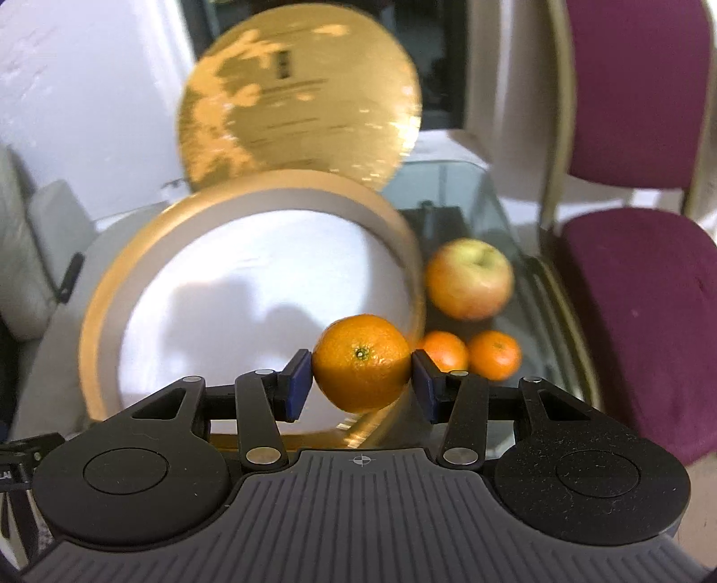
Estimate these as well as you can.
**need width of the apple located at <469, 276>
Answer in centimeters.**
8 cm.

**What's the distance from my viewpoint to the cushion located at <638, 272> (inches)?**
13 in.

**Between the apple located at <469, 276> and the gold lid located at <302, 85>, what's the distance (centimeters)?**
35 cm.

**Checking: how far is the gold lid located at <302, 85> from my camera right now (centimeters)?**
41 cm.

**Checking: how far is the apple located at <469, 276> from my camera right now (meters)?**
0.28 m.

